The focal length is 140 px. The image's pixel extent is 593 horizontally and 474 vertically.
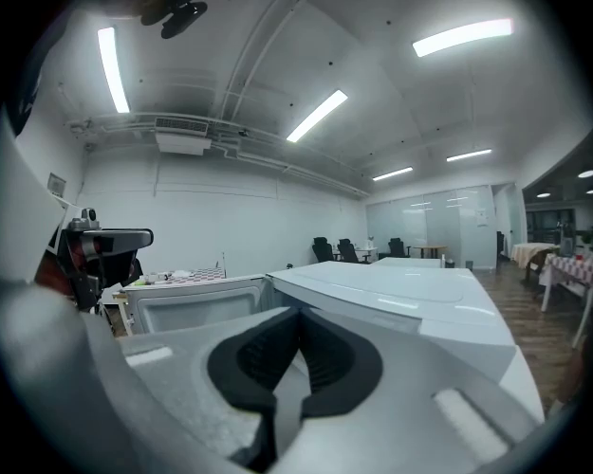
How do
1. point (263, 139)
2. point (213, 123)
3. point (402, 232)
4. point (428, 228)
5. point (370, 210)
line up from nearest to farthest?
point (213, 123)
point (263, 139)
point (428, 228)
point (402, 232)
point (370, 210)

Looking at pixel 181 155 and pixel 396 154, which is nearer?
pixel 181 155

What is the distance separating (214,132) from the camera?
2225 mm

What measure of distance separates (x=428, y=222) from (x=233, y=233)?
5829 millimetres

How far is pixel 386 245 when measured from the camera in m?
5.000

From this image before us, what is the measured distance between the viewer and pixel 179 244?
237.6 centimetres

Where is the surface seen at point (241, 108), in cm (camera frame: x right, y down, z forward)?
(-112.5, -260.0, 222.0)

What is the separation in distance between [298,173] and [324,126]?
1378 mm

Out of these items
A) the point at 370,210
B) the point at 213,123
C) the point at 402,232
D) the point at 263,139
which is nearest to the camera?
the point at 213,123

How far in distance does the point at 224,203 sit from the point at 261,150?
5.233 ft

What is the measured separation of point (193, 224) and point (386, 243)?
20.084 feet

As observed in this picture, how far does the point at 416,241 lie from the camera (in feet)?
13.455

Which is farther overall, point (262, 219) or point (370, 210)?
point (370, 210)

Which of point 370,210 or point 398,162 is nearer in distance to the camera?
point 398,162

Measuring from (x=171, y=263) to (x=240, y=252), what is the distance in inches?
56.90

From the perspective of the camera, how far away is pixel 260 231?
3.324m

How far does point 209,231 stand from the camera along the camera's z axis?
2.708 m

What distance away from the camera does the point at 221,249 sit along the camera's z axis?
282.7 cm

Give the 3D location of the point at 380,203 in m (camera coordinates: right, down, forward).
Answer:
(3.373, -1.354, 5.149)

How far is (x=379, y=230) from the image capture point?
5226mm

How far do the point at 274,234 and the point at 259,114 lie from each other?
2.785 m

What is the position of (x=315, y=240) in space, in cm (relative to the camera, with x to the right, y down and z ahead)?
(46.9, 8.2, 351.4)

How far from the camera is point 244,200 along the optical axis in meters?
3.140
